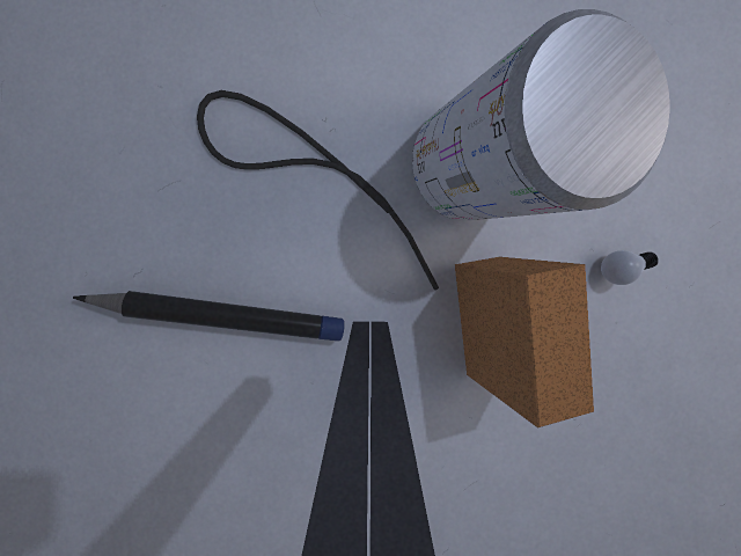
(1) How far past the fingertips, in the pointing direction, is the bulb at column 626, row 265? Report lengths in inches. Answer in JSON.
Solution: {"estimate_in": 4.6}
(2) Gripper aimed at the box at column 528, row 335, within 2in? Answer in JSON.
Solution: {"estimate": false}
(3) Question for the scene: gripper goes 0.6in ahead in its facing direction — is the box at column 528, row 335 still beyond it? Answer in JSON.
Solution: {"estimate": true}
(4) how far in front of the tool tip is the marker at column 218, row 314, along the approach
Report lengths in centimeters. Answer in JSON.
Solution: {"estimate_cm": 5.8}
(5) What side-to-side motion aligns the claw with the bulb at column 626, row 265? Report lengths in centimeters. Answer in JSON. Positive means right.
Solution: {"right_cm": 17.7}
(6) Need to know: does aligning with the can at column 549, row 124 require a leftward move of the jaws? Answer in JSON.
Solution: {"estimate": false}
